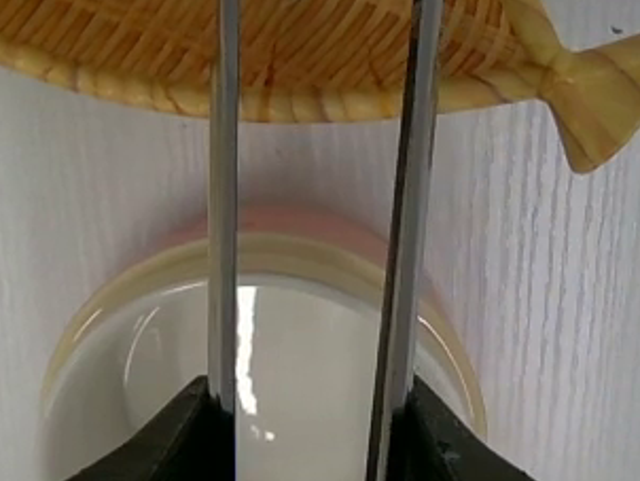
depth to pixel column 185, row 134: 23.3 centimetres
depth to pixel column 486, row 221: 23.7 centimetres
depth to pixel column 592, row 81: 17.6 centimetres
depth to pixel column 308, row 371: 24.4 centimetres
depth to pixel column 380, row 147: 23.2 centimetres
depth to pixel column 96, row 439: 21.8 centimetres
